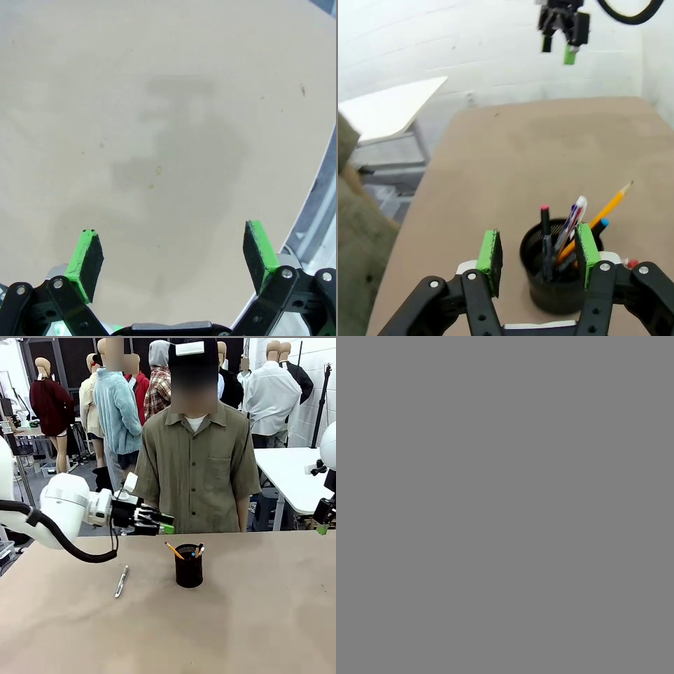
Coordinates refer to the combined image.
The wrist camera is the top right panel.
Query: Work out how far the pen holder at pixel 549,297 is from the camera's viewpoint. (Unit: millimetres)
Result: Around 235 mm.
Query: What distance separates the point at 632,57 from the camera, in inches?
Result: Depth: 53.2 in.
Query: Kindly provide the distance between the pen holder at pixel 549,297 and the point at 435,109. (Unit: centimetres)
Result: My estimate is 172.0 cm.
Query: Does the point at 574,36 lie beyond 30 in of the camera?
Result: no
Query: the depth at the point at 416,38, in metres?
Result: That's 1.438 m.
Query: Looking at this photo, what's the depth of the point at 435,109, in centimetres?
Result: The depth is 176.5 cm.
